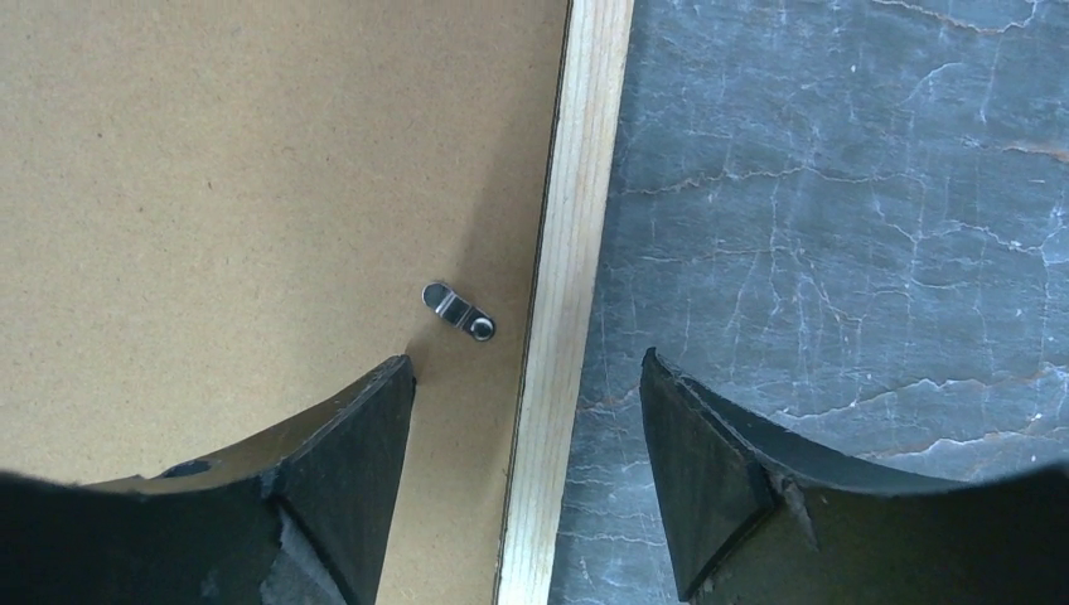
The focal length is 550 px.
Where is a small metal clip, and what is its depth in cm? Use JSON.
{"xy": [450, 308], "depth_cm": 15.9}
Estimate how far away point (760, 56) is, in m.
0.155
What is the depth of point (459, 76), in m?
0.152
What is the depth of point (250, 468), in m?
0.073
